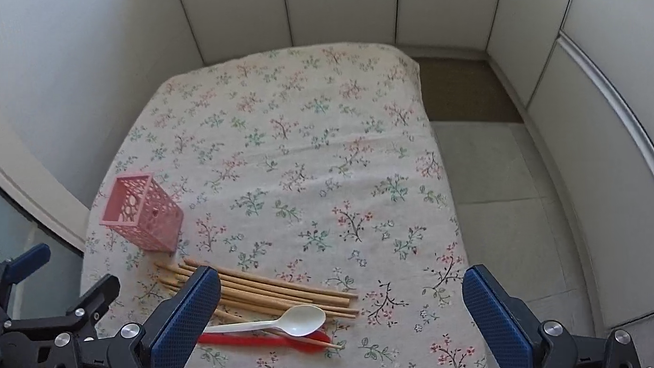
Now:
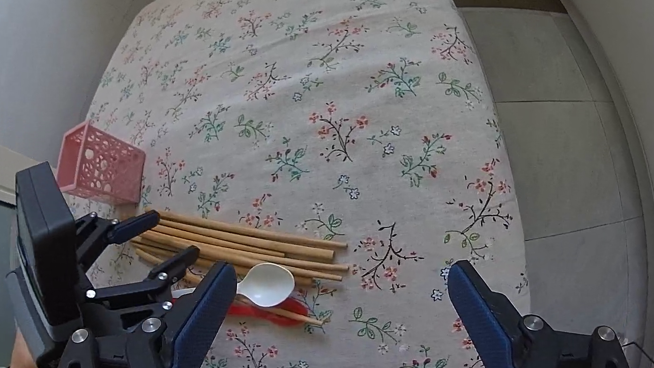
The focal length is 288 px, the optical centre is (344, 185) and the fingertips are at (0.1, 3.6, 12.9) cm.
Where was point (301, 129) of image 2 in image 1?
[326, 217]
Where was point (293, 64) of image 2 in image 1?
[318, 168]
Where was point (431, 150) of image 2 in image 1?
[413, 237]
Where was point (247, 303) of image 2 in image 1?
[281, 335]
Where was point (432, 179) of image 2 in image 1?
[413, 255]
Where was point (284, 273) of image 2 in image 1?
[316, 311]
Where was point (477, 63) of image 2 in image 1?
[445, 177]
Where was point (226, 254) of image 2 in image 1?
[264, 299]
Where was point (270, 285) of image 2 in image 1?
[304, 320]
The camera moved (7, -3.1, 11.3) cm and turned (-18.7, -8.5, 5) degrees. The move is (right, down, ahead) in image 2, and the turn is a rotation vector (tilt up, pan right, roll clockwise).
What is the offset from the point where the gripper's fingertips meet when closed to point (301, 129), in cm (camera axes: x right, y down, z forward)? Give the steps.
Same point in image 1: (326, 217)
Lens distortion: small
Corrected for the turn = (326, 217) rotated by (18.7, 8.5, -5) degrees = (368, 121)
Disparity in x = 368 - 301 = 67 px
Pixels from centre = 368 - 344 = 24 px
Depth = (focal length * move right - pixels from centre * move ahead) / disparity = (288 * 7 - 24 * 11.3) / 67 = (2016 - 271.2) / 67 = 1744.8 / 67 = 26.0 cm
Right of the camera ~ -4.0 cm
Down from the camera ~ -5.2 cm
Offset = (right, down, depth) - fingertips = (-4.0, -5.2, 26.0) - (0.1, 3.6, 12.9) = (-4.1, -8.8, 13.1) cm
Between the fingers? no
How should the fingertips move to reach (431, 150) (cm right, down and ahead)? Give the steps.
Same point in image 1: (413, 237)
Lens distortion: small
Corrected for the turn = (413, 237) rotated by (18.7, 8.5, -5) degrees = (461, 134)
Disparity in x = 461 - 431 = 30 px
Pixels from centre = 461 - 344 = 117 px
Depth = (focal length * move right - pixels from centre * move ahead) / disparity = (288 * 7 - 117 * 11.3) / 30 = (2016 - 1322.1) / 30 = 693.9 / 30 = 23.1 cm
Right of the camera ~ 7.2 cm
Down from the camera ~ -2.9 cm
Offset = (right, down, depth) - fingertips = (7.2, -2.9, 23.1) - (0.1, 3.6, 12.9) = (7.1, -6.5, 10.2) cm
Between the fingers? no
